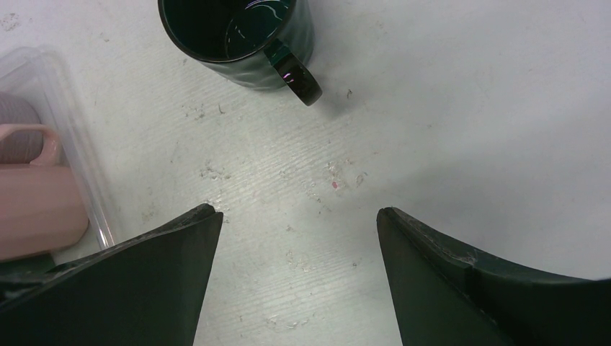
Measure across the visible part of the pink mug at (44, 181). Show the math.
Real size ~ 11.2 cm
Opposite edges: (44, 125), (44, 251)
Size in pixels = 251 - 125 = 126 px
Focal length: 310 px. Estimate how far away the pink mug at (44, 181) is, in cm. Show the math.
Depth = focal length * real size / size in pixels = 310 * 11.2 / 126 = 27.6 cm
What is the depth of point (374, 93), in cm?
25.0
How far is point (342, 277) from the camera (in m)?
0.255
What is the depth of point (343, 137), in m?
0.255
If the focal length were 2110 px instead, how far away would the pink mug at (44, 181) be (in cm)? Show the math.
Depth = focal length * real size / size in pixels = 2110 * 11.2 / 126 = 187.6 cm
